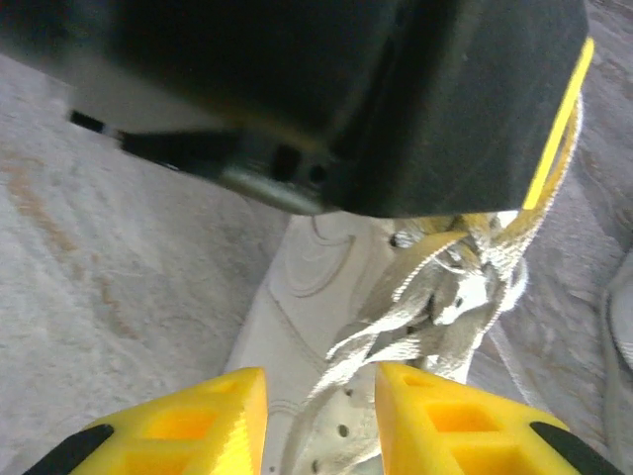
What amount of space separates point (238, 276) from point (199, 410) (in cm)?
13.2

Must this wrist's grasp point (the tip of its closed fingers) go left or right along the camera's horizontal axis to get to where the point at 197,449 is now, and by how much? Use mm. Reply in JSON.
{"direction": "left", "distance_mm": 20}

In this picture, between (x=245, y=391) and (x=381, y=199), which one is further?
(x=245, y=391)

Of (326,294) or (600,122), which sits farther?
(600,122)

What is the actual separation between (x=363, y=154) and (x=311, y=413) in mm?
94

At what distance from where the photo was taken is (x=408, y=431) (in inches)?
2.51

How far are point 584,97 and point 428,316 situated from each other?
286 mm

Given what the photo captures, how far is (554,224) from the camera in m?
0.254

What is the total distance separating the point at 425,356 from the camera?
0.115 m

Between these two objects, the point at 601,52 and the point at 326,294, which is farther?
the point at 601,52

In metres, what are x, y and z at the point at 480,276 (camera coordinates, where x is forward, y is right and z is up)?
(0.103, 0.043, -0.010)

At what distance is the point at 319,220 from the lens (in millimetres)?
146

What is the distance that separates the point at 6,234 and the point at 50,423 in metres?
0.091

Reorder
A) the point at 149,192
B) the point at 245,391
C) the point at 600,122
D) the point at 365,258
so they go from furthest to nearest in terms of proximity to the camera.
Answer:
the point at 600,122 > the point at 149,192 > the point at 365,258 > the point at 245,391

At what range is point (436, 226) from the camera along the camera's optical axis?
0.345 ft

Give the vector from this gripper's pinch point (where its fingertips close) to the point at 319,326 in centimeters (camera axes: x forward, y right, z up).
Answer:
(4.3, 0.0, 0.4)

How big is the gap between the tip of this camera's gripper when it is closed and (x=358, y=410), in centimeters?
3.8

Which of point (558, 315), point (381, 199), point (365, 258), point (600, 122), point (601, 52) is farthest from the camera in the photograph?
point (601, 52)

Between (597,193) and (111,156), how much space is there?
0.316m

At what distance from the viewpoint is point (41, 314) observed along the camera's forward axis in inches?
6.98

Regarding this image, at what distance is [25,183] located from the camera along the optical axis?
194mm

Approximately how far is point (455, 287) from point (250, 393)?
0.061 m

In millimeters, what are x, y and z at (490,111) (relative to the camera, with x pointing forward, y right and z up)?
(59, 26, 19)

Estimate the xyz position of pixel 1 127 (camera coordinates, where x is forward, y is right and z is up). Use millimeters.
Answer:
(200, -166, 58)

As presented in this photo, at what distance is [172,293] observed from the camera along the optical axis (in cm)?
19.2

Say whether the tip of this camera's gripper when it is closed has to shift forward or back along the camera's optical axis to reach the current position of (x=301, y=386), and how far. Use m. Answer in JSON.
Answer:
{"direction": "forward", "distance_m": 0.042}

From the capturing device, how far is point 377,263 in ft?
0.403
